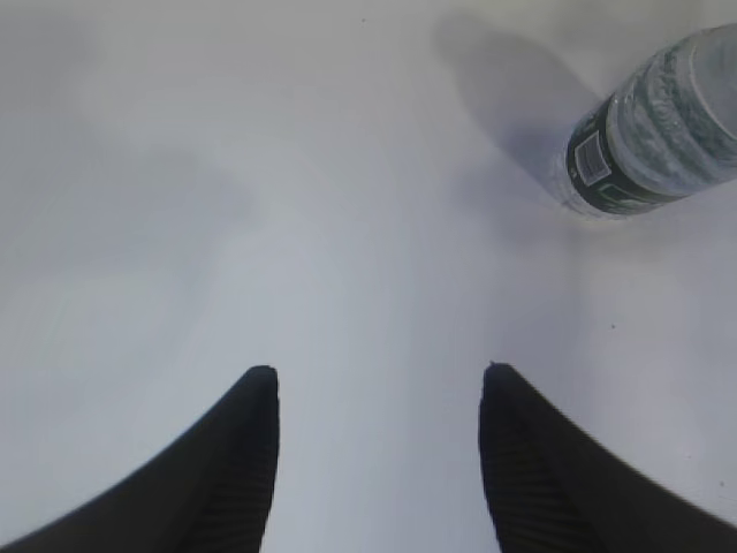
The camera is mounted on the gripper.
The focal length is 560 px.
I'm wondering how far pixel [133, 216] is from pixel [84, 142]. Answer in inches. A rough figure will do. 2 inches
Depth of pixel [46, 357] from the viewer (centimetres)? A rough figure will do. 32 centimetres
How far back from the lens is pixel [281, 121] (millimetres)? 331 millimetres
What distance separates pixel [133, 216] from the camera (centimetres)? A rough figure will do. 33 centimetres
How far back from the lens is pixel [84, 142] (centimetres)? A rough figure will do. 33 centimetres
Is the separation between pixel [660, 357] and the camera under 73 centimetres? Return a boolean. true
